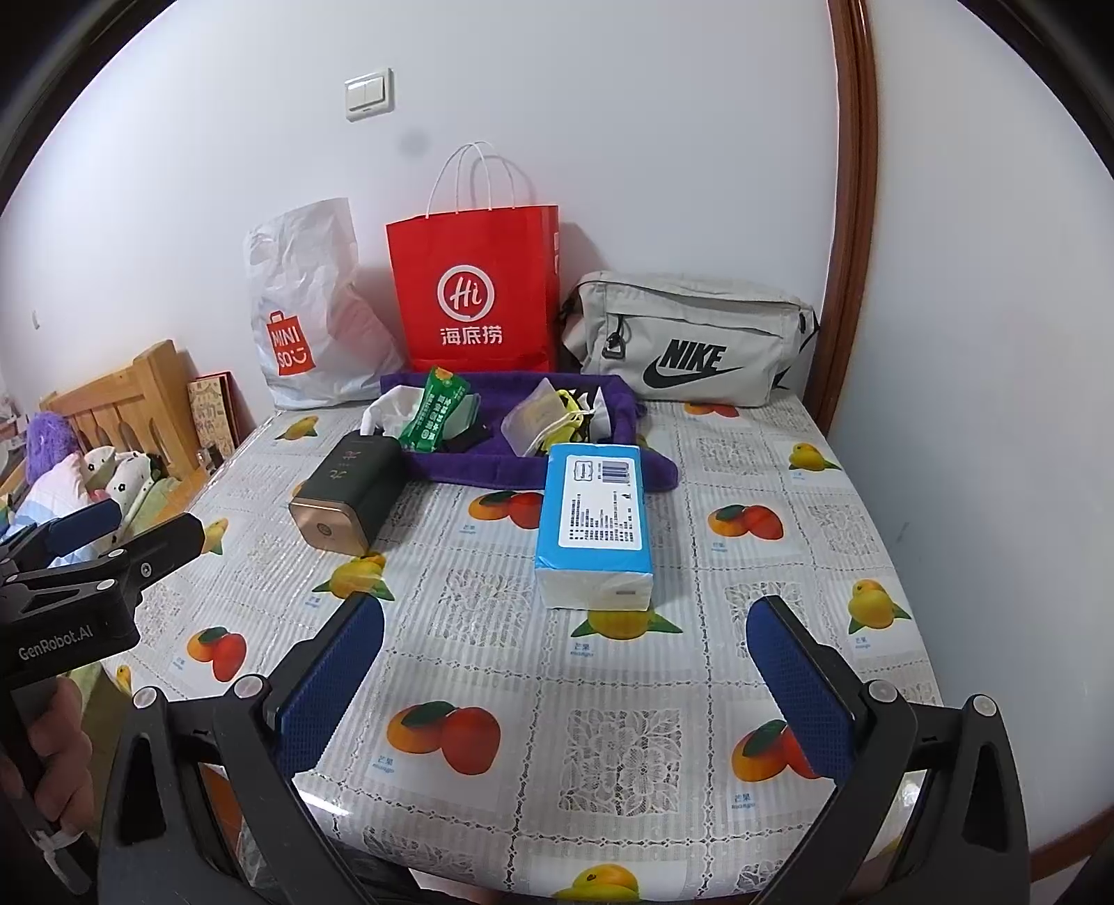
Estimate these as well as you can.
| d(the blue tissue pack located at (595, 519), the fruit-print table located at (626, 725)) | 0.162 m |
| object width the blue tissue pack | 0.088 m |
| measured depth of the blue tissue pack | 0.343 m |
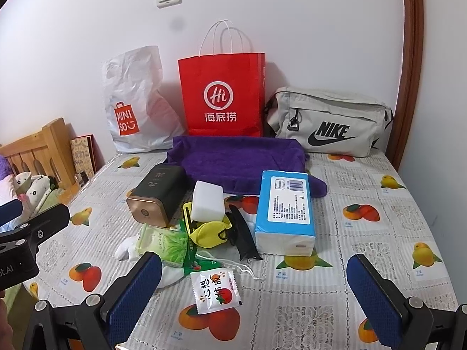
| object width the tissue pack | 0.087 m |
| measured depth of the tissue pack | 0.334 m |
